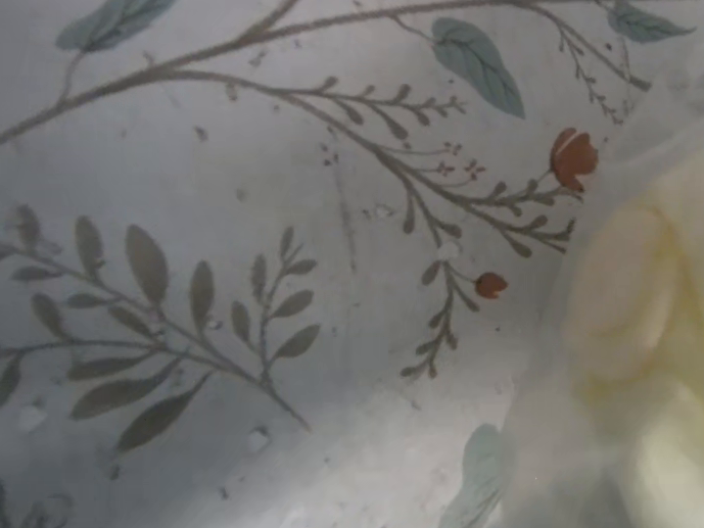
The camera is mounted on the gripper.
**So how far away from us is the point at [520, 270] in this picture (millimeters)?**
136

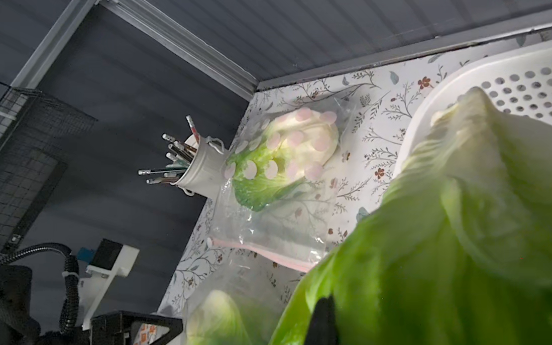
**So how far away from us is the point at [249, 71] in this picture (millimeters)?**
844

